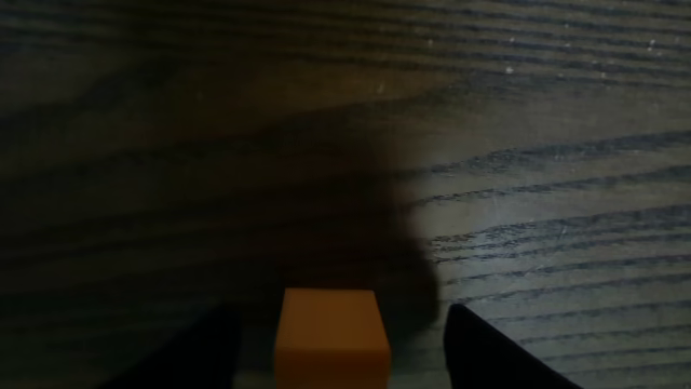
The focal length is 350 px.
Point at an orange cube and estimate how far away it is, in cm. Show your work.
Position in the image: (332, 344)
Edges: (276, 338), (385, 338)
Span in the image = 385 - 276 = 109 px
Actual span ≈ 2.5 cm
Depth = focal length * actual span / span in the image = 350 * 2.5 / 109 = 8.0 cm
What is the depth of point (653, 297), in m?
0.11
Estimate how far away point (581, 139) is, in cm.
9.4
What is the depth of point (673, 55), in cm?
9.0
